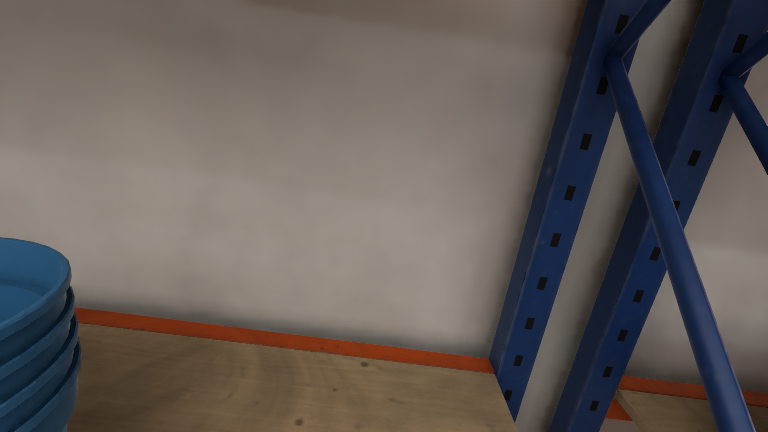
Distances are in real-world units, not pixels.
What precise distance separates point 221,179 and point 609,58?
1.986 ft

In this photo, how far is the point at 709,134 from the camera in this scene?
493 millimetres

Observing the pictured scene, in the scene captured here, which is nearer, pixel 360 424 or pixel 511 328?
pixel 360 424

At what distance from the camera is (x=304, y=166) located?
1.951 ft

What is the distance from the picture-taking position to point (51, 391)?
0.858 ft

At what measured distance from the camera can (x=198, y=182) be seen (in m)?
0.60

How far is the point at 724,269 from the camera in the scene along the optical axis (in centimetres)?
64.7

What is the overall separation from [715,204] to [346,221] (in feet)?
2.11

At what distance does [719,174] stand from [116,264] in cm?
107.6

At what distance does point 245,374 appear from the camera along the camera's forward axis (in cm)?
53.8

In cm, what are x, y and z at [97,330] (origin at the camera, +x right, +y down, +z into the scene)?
(-47.4, 18.9, 58.1)

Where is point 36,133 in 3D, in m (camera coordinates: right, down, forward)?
(-0.574, -0.136, 0.581)

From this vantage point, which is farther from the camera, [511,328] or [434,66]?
[511,328]

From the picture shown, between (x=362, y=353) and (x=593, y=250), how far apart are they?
0.46 m

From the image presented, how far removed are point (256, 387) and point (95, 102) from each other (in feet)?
1.70

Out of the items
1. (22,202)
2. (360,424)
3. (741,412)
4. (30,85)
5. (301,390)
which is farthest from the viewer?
(22,202)

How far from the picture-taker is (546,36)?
1.753ft

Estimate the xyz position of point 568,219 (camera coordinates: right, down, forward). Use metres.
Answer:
(0.279, 0.005, 0.531)

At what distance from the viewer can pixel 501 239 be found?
0.63m

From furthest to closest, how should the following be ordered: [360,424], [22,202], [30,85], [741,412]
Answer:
[22,202], [30,85], [360,424], [741,412]

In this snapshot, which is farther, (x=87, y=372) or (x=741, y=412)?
(x=87, y=372)

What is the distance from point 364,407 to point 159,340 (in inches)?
14.03

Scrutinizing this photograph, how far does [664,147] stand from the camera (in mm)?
520
